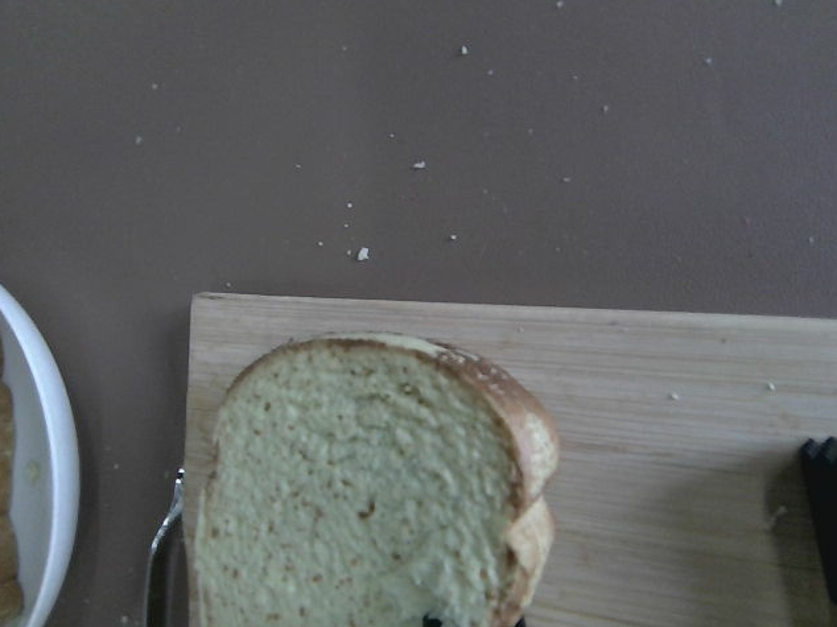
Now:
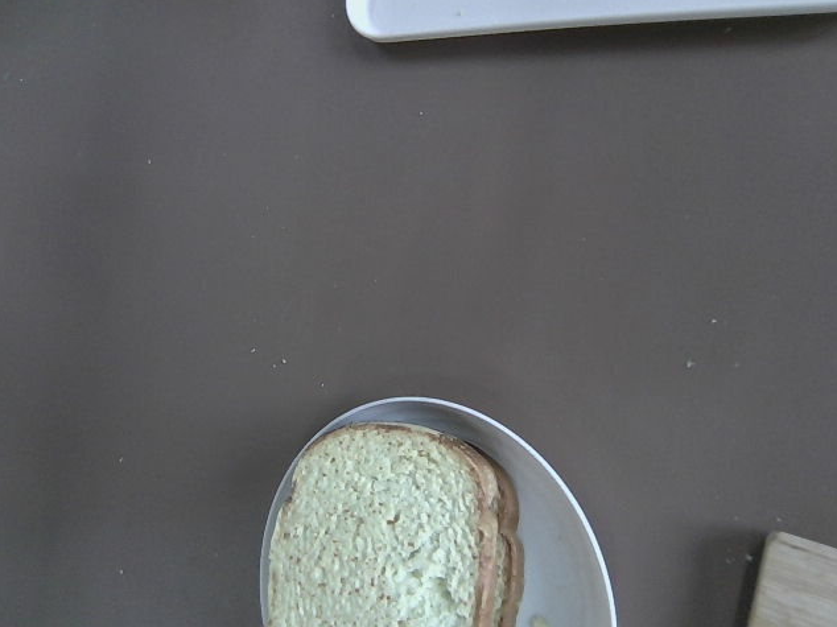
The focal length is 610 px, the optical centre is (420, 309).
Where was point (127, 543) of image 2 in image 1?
out of view
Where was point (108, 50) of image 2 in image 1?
out of view
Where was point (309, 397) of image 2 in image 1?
out of view
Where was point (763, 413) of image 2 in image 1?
[205, 177]
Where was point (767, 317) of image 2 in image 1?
[199, 72]
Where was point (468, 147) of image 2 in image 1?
out of view
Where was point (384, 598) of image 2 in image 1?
out of view
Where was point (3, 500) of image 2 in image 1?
out of view
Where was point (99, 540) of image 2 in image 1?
out of view
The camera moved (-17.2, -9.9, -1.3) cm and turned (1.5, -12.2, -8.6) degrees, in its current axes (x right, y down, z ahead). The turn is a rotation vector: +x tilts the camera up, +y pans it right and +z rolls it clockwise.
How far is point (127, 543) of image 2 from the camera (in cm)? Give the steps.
Match in image 1: out of view, so can't triangulate
Depth ≈ 45.0 cm
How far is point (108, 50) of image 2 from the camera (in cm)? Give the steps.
Match in image 1: out of view, so can't triangulate
Depth ≈ 53.7 cm
